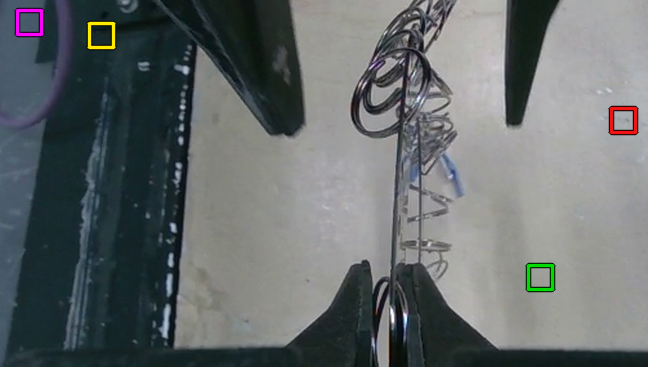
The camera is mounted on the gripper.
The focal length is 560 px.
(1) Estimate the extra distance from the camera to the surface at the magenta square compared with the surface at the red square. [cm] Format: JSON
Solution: {"estimate_cm": 17.2}
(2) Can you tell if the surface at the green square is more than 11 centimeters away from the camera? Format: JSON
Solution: {"estimate": true}
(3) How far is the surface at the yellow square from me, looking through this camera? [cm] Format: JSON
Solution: {"estimate_cm": 42.8}
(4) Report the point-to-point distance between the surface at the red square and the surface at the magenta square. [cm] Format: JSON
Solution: {"estimate_cm": 43.4}
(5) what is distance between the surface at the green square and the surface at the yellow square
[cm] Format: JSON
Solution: {"estimate_cm": 34.8}
